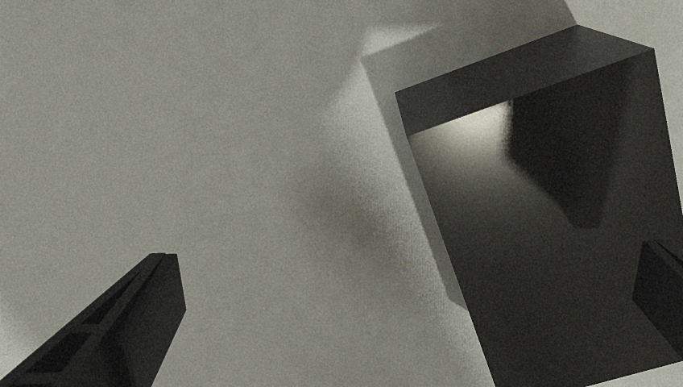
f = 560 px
In this image, the block sits on the gripper's right.
The horizontal and vertical correction to target the spot at [551, 173] is 1.3 inches right and 0.5 inches up.
As shown by the wrist cam, the gripper reaches the spot at [406, 64] in aim by moving up.
The TCP must translate sideways to align with the spot at [319, 215], by 0.8 inches left.
